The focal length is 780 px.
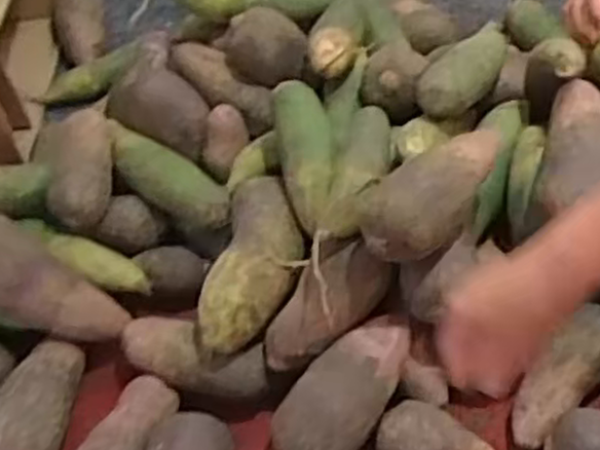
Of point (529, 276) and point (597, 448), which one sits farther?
point (597, 448)

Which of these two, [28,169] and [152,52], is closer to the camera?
[28,169]

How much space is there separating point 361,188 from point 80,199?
303 mm

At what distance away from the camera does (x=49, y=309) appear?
0.756m

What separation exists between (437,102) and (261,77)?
0.241 m

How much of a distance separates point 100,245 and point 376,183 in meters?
0.309

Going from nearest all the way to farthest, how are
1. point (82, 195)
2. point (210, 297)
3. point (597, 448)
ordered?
point (597, 448)
point (210, 297)
point (82, 195)

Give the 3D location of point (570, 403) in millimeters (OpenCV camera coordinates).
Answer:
(238, 157, 666)

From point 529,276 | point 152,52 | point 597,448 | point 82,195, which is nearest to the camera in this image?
point 529,276

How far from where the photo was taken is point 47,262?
76.1cm

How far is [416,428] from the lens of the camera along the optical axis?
2.121ft

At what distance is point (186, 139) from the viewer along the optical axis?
2.906 ft

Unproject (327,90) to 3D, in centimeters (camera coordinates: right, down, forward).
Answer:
(3.0, -14.8, 85.9)

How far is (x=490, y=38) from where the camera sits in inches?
33.28

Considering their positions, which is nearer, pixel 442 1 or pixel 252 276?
pixel 252 276

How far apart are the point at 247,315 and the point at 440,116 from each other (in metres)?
0.263

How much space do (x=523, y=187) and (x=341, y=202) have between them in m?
0.192

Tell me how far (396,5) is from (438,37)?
8.7cm

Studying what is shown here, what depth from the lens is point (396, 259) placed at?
2.105 ft

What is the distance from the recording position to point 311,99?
0.796 meters

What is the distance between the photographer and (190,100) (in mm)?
892

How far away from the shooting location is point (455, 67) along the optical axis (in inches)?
29.73

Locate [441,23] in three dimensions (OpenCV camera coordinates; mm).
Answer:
(194, -277, 1054)
